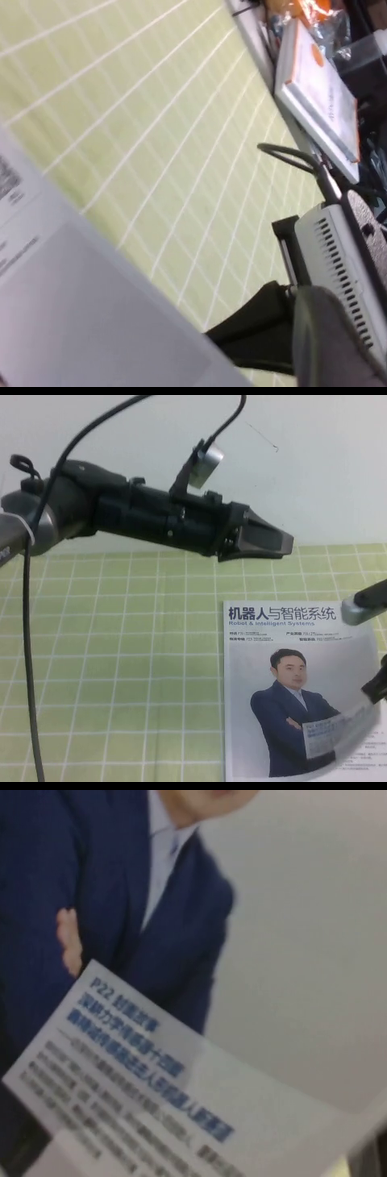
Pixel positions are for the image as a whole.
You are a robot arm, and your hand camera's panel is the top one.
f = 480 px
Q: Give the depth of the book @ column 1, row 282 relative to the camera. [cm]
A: 28.3 centimetres or so.
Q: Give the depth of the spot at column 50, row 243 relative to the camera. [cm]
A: 32.5 centimetres or so.
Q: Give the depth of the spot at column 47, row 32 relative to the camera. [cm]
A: 40.3 centimetres or so.
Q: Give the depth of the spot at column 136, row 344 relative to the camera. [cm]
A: 36.1 centimetres or so.
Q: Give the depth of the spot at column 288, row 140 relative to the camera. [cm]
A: 90.4 centimetres or so.
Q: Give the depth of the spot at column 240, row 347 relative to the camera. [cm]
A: 29.4 centimetres or so.
